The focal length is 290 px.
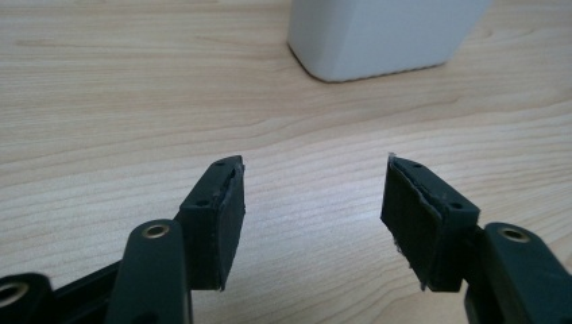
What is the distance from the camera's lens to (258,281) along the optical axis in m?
0.132

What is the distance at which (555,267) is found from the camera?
0.055 meters

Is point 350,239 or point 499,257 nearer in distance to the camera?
point 499,257

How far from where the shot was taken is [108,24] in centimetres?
22.3

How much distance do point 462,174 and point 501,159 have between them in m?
0.039

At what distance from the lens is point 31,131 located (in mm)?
159

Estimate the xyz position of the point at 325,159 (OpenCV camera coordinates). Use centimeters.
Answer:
(2.4, -0.1, 17.8)

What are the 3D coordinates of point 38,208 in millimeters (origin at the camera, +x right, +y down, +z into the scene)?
(-116, 22, 136)

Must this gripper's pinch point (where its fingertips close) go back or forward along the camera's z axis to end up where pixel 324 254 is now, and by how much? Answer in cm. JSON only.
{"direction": "forward", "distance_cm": 3.0}

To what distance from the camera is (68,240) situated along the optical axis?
130 mm

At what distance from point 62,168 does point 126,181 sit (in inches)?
1.30

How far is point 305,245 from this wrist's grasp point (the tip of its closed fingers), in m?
0.046

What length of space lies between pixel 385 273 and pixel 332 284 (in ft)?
0.090

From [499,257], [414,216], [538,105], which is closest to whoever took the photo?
[499,257]

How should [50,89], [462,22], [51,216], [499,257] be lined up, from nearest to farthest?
[499,257] < [51,216] < [50,89] < [462,22]

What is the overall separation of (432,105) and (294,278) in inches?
6.69

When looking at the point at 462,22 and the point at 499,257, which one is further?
the point at 462,22

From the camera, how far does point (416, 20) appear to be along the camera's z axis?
0.196 m

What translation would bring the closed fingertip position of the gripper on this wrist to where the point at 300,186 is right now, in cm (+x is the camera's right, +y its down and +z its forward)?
(-0.2, 0.6, 5.1)

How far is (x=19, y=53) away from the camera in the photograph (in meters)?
0.191

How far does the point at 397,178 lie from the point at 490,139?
16.7 cm

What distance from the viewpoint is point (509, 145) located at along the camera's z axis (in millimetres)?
210

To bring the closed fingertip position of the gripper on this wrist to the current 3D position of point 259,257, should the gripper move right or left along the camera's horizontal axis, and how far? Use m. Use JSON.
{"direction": "left", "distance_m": 0.022}

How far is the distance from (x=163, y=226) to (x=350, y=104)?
170 millimetres

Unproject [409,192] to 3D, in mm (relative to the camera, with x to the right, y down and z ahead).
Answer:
(35, 9, 83)

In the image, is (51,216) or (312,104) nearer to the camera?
(51,216)

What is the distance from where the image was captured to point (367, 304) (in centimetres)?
13.3
